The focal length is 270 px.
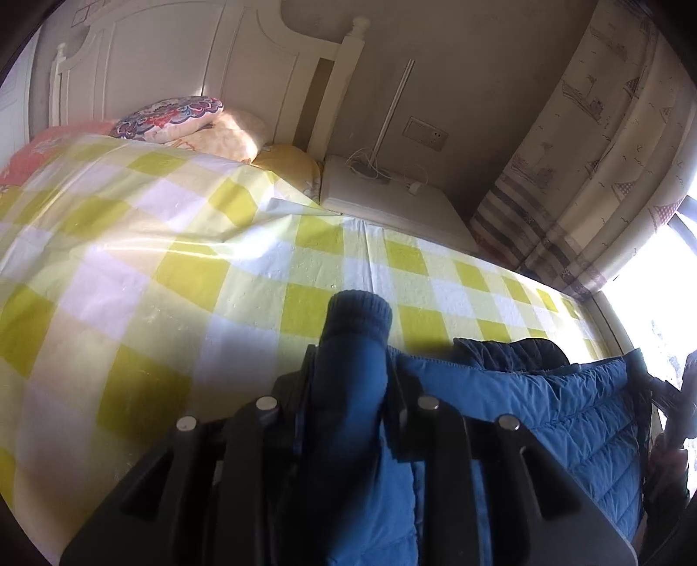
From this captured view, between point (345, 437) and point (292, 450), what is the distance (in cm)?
2.1

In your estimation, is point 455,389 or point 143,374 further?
point 455,389

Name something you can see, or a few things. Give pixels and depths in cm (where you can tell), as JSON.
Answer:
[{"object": "white headboard", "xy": [174, 57]}, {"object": "blue puffer jacket", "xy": [544, 418], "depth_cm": 18.2}, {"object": "ribbed knit cuff", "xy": [359, 311]}]

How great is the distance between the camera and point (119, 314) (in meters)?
0.129

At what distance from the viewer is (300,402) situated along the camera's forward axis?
0.270ft

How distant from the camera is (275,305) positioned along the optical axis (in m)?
0.227

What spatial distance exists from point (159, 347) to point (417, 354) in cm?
21.6

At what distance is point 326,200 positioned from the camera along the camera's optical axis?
0.685 metres

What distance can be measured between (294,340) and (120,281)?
144 mm

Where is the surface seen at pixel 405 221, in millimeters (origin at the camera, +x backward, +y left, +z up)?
(-737, -165, 183)

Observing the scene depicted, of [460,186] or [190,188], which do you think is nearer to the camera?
[190,188]

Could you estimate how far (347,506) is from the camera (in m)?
0.067

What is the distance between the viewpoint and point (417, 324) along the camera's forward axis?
10.60 inches

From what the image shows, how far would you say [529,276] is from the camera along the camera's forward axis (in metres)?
0.735

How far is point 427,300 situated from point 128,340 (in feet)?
0.950

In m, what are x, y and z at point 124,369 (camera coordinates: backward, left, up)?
(-0.116, 0.136, -0.051)

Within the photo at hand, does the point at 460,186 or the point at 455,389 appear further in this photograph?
the point at 460,186

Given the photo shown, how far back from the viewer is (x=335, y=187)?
2.460 feet
